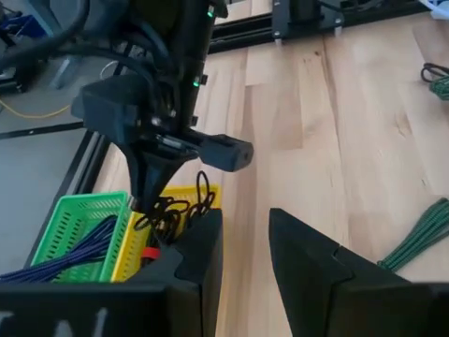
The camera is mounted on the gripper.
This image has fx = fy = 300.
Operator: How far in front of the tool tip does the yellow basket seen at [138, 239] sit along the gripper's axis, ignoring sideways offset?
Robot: 22.3 cm
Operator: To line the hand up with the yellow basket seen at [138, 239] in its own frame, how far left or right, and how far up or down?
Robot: left by 11.1 cm and down by 14.9 cm
